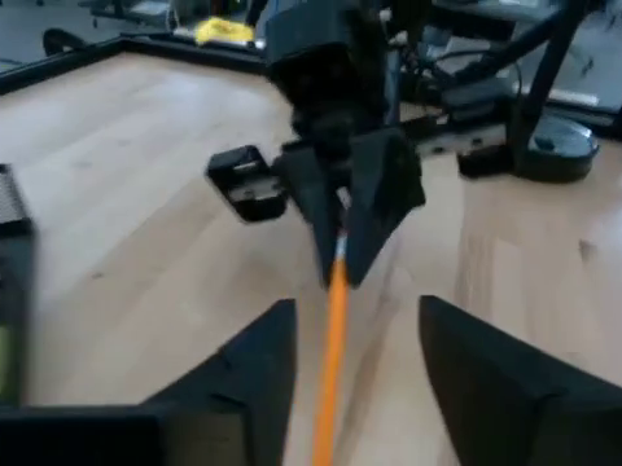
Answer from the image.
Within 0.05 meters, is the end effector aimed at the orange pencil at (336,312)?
Yep
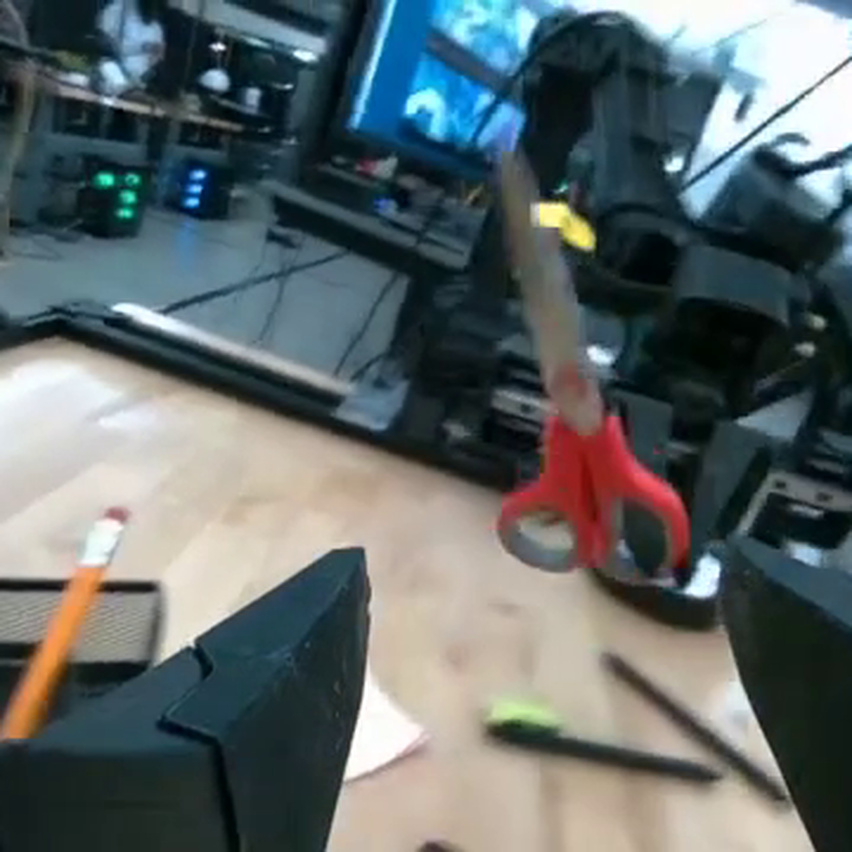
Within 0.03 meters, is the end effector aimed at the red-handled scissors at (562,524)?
Nope
